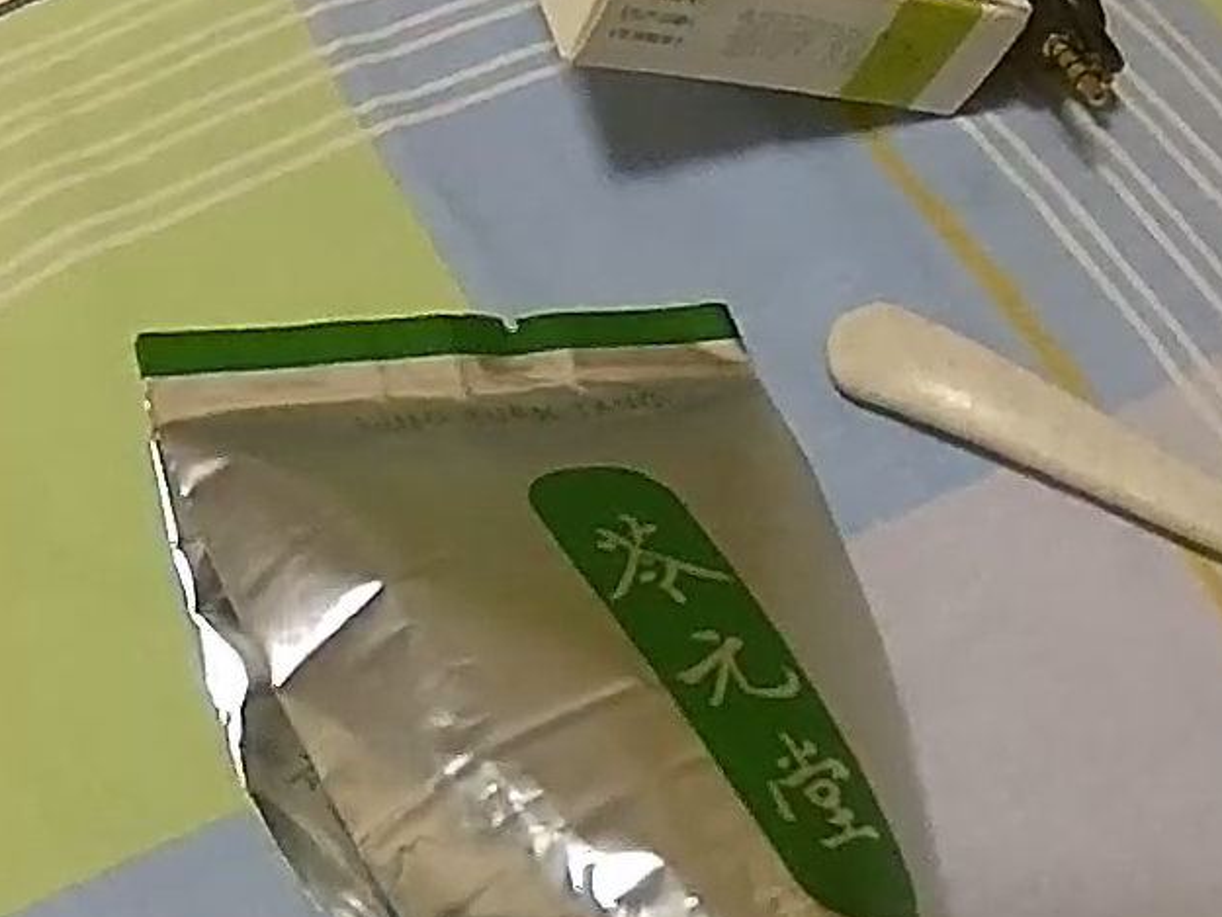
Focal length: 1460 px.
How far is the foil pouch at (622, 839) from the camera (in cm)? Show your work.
Real span: about 5.9 cm
Opposite edges: (328, 910), (910, 770)
Span in the image = sqrt((910 - 328)^2 + (910 - 770)^2) = 599 px
Depth = focal length * real span / span in the image = 1460 * 5.9 / 599 = 14.4 cm
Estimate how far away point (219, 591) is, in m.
0.141
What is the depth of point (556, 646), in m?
0.137
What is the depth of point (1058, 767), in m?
0.181
